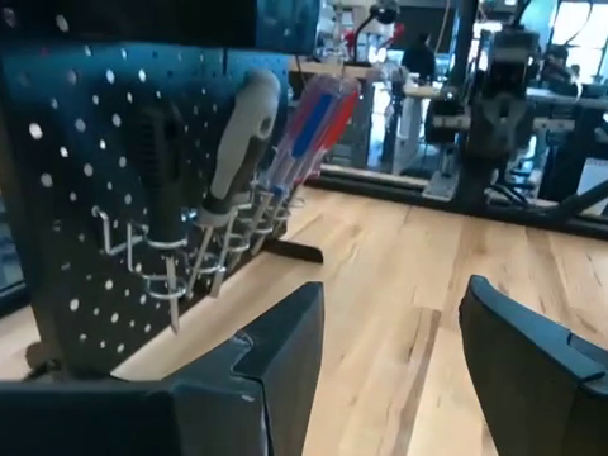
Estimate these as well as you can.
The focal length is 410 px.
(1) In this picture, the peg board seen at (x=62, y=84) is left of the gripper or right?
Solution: From what I can see, left.
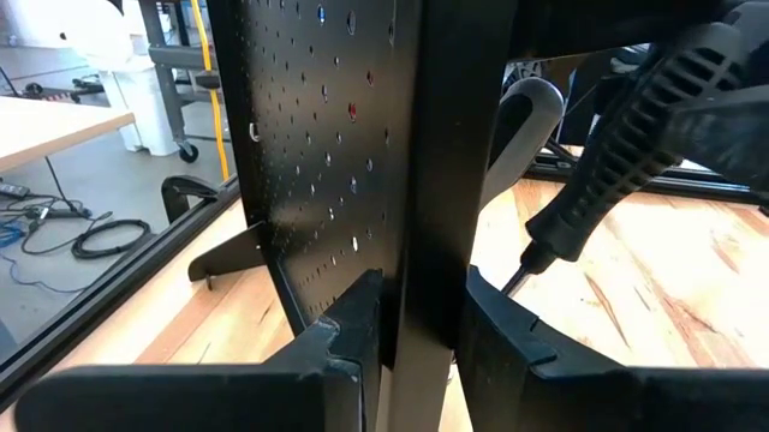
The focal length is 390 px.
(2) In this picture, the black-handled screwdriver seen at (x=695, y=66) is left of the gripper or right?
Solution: From what I can see, right.
